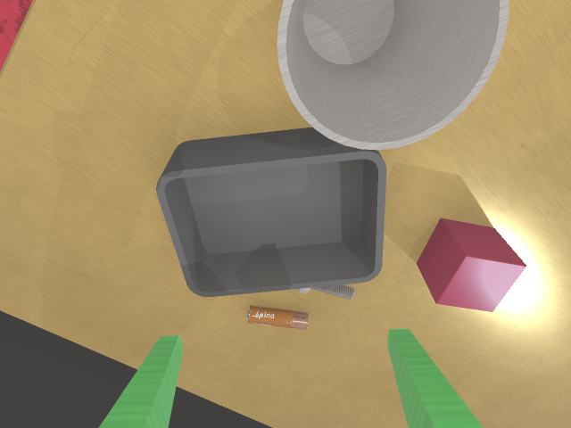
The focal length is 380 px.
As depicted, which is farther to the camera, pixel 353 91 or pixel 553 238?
pixel 553 238

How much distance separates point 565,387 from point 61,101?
1.738ft

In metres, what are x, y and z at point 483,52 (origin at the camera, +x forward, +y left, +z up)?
(0.136, -0.071, 0.058)

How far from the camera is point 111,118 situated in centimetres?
23.2

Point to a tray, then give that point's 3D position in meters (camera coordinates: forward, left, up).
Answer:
(274, 212), at (0.269, 0.008, 0.001)

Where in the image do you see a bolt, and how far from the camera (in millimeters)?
(333, 290), 297 millimeters

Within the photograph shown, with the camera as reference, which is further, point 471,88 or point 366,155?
point 366,155

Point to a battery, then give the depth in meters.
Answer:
(277, 317), 0.315 meters

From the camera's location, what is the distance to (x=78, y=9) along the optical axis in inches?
7.86

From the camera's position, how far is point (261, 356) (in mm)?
360

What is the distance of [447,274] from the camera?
258 mm

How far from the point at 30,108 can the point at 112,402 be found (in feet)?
1.76

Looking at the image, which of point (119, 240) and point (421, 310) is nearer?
point (119, 240)

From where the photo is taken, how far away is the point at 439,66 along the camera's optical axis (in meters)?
0.16

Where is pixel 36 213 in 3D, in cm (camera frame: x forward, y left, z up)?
(26.7, 17.6, 0.0)

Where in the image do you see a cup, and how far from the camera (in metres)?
(387, 64), 0.195 metres

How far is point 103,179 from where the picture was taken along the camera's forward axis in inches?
10.01

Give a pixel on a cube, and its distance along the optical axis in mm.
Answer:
[468, 266], 246 mm

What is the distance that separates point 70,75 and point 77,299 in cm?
18.5

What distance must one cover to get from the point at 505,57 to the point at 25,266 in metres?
0.36

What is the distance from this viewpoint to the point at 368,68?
204 millimetres

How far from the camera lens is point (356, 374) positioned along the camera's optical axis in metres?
0.38
